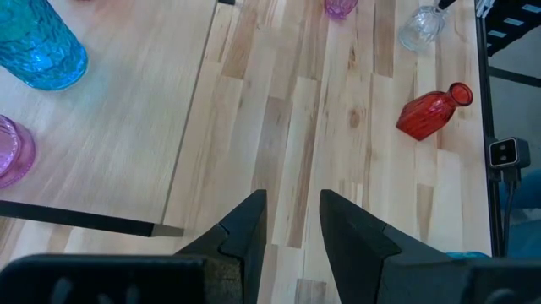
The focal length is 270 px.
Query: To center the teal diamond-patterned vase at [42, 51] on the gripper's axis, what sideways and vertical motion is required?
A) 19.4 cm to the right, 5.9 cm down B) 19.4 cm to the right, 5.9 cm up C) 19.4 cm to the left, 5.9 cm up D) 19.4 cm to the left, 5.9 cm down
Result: C
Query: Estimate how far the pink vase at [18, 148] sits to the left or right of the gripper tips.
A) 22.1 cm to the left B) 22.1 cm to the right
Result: A
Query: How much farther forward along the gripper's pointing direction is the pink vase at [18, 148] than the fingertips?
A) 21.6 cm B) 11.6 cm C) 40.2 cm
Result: B
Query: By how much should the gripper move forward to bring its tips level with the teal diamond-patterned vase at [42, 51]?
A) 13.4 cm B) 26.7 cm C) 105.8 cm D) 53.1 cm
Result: A
